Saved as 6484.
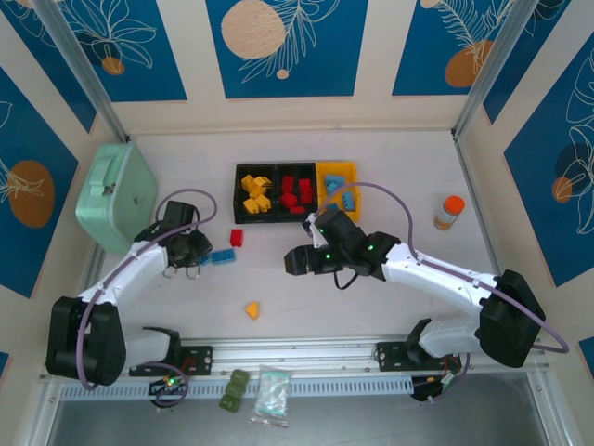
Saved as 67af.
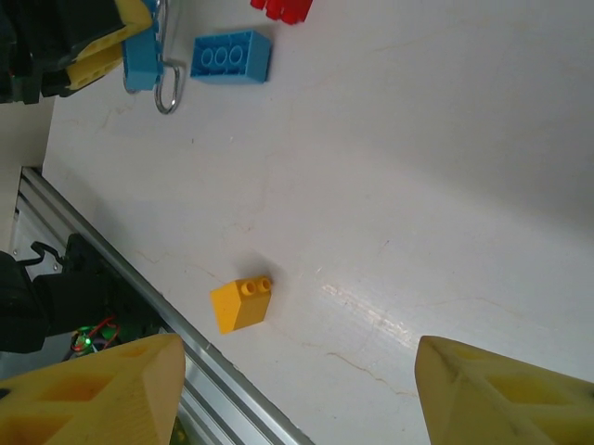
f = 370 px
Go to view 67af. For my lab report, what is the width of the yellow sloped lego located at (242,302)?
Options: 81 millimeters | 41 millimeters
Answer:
41 millimeters
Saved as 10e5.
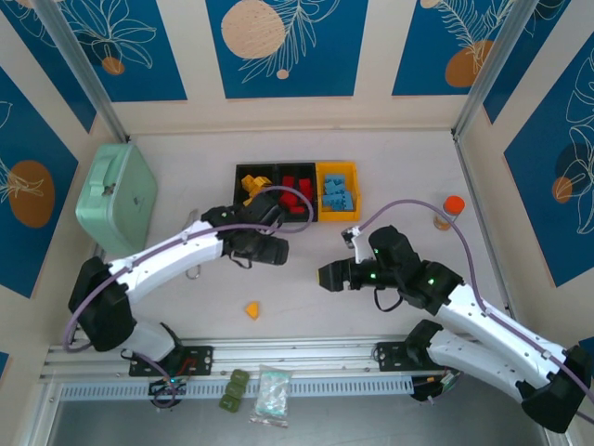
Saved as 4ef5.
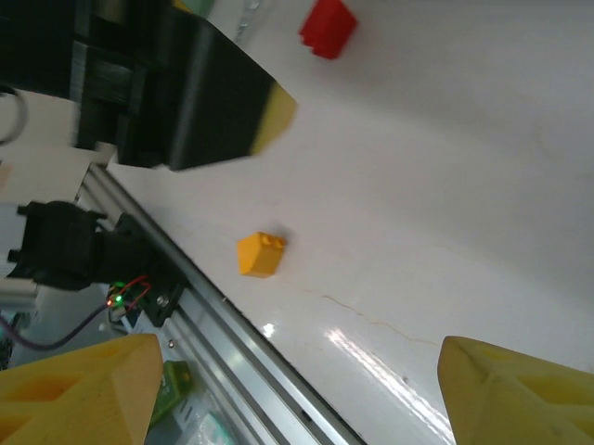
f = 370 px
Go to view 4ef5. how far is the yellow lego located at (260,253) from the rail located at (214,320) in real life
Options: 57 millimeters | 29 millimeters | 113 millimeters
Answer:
113 millimeters
